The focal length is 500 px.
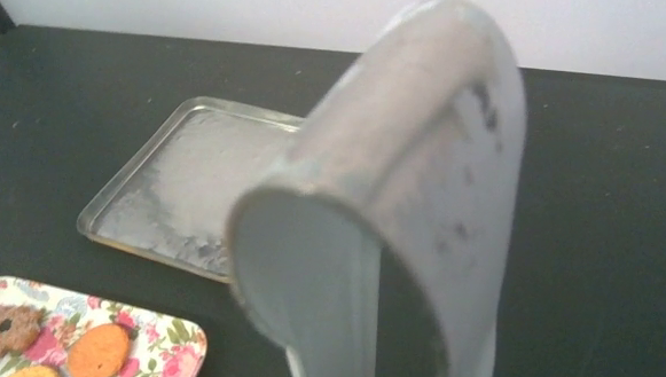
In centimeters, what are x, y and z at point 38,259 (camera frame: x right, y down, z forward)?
(-24.8, 6.0, 44.7)

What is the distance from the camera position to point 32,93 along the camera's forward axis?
0.633 meters

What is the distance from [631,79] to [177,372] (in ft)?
1.609

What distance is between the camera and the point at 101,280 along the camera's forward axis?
0.421 metres

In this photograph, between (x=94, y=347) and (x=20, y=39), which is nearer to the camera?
(x=94, y=347)

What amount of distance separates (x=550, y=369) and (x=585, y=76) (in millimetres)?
323

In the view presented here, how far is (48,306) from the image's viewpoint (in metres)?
0.408

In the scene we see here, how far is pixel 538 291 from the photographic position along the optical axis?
0.345 metres

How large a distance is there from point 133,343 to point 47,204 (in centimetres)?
19.8

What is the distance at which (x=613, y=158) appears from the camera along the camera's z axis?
412 mm

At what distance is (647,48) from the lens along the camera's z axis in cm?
46.8

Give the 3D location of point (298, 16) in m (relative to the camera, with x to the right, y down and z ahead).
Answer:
(-0.040, -0.209, 0.600)

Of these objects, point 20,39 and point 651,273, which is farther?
point 20,39

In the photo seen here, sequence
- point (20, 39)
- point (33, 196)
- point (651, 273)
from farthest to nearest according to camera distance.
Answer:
point (20, 39), point (33, 196), point (651, 273)

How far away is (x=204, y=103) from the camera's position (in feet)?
1.801

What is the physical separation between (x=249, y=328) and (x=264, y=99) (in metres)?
0.269

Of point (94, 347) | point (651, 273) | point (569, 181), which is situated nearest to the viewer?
point (651, 273)

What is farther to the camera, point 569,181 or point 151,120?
point 151,120

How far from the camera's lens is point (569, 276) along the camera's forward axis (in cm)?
34.7

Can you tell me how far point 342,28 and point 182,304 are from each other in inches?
14.32

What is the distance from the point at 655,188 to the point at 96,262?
467 mm

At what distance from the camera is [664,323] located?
1.025 ft

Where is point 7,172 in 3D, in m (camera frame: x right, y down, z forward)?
(-0.329, -0.017, 0.536)
